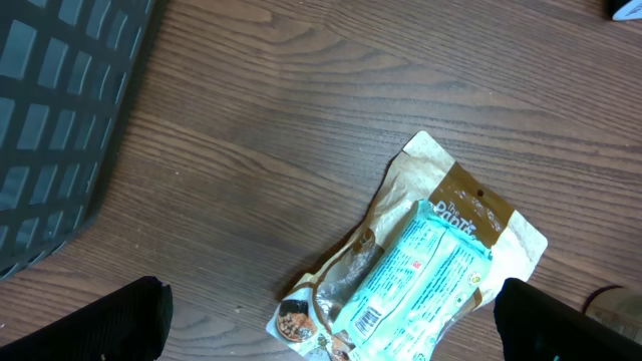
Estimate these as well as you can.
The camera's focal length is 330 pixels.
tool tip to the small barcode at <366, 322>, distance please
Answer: 182 mm.
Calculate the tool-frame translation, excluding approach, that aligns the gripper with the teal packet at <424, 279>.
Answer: 80 mm right, 107 mm down.
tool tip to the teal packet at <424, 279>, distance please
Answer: 181 mm.
